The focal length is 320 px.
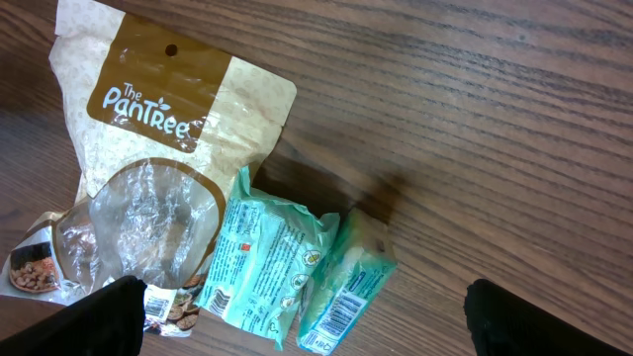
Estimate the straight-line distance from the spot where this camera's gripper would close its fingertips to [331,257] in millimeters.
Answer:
97

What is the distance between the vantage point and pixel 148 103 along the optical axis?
0.191m

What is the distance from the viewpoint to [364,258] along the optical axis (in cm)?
16.5

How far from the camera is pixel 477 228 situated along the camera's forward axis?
0.659 ft

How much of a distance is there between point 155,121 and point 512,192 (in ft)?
0.718

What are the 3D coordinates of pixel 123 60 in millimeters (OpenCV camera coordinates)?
(-115, -70, 191)

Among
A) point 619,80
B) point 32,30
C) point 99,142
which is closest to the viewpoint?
point 619,80

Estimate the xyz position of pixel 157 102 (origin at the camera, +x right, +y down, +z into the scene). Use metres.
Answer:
(-0.093, -0.044, 0.190)

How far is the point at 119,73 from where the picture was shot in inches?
7.53

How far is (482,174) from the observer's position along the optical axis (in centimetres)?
19.2

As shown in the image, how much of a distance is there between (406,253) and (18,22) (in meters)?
0.323

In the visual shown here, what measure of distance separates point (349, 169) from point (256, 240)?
0.075 meters

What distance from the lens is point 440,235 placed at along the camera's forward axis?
0.678 ft

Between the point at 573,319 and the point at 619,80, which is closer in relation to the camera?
the point at 619,80

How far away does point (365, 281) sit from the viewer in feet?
0.553

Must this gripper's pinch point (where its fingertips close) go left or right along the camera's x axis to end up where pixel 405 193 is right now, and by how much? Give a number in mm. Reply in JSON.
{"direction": "right", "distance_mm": 59}

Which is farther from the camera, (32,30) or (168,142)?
(32,30)

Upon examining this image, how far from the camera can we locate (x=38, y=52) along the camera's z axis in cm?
23.5

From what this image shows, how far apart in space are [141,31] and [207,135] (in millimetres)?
75

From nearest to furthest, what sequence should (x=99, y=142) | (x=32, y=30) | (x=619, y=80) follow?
(x=619, y=80)
(x=99, y=142)
(x=32, y=30)

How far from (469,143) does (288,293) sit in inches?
5.74

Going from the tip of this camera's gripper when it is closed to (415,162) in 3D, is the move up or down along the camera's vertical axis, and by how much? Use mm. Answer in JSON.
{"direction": "up", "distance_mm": 43}

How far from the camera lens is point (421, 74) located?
0.186m

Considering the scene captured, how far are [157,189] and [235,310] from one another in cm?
10.1

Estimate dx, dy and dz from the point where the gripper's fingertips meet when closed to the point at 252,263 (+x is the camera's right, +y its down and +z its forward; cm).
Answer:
(-4.0, 2.3, 11.7)

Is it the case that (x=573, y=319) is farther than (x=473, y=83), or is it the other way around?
(x=573, y=319)

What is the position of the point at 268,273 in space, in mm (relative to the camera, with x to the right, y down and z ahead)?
(-29, 63, 209)
